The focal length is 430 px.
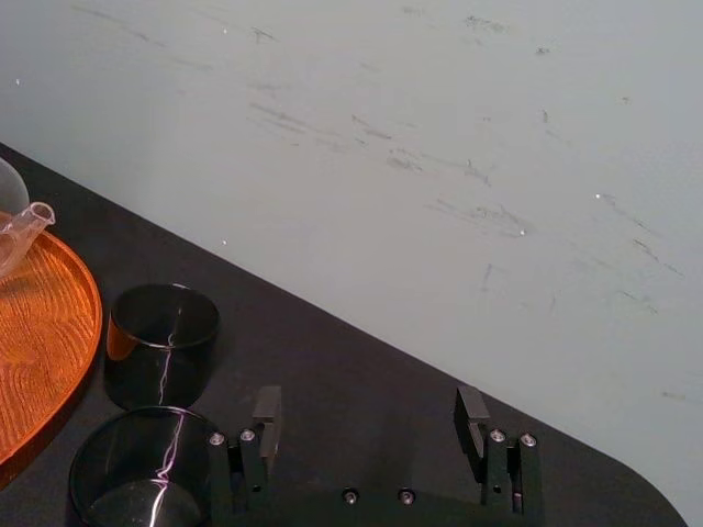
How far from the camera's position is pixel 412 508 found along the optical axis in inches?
4.76

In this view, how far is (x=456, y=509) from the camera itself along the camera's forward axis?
0.399ft

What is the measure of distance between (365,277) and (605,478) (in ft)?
0.900

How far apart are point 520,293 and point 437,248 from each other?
82 mm

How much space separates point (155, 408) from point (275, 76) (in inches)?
11.94

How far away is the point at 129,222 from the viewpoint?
0.461 m

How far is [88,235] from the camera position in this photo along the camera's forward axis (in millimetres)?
414

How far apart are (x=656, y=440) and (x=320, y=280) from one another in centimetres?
34.3

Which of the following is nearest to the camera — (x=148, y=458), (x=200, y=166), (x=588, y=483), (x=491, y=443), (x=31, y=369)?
(x=491, y=443)

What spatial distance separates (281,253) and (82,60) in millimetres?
292

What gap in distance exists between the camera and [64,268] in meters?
0.351

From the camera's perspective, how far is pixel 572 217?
0.349 m

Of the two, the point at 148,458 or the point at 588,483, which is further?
the point at 588,483

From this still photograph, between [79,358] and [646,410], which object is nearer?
[79,358]

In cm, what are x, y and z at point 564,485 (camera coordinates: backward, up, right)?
(-34.3, -17.3, 16.8)

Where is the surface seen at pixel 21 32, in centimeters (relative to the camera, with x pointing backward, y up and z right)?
(-46.2, 25.6, -35.8)

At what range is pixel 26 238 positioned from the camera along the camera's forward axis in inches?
10.86

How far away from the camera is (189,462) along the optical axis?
22.9 cm

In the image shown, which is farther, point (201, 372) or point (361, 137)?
point (361, 137)

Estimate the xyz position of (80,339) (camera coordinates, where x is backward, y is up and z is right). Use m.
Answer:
(-0.296, -0.048, -0.188)

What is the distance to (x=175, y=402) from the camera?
27.1 centimetres

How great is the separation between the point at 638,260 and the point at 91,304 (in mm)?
427

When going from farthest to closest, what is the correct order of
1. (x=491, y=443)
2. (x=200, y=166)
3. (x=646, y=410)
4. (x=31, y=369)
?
(x=200, y=166) → (x=646, y=410) → (x=31, y=369) → (x=491, y=443)
